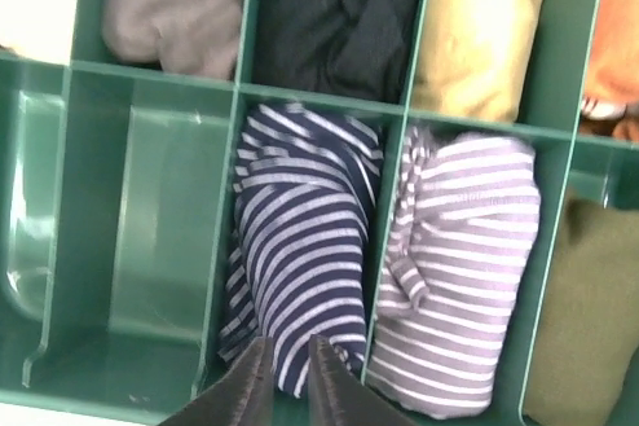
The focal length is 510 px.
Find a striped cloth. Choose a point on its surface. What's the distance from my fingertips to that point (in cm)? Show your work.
Where the fingertips would meet: at (290, 348), depth ≈ 14.9 cm
Striped cloth: at (308, 167), depth ≈ 18.8 cm
Ahead = object depth − fingertip depth = 18.8 − 14.9 = 3.9 cm
Right of the fingertips ≈ 0.6 cm
Down from the fingertips ≈ -6.2 cm
Total distance = √(ahead² + right² + down²) = √(3.9² + 0.6² + (-6.2)²) = 7.3 cm
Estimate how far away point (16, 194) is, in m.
0.247
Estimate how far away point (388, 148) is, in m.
0.191
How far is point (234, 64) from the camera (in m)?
0.192
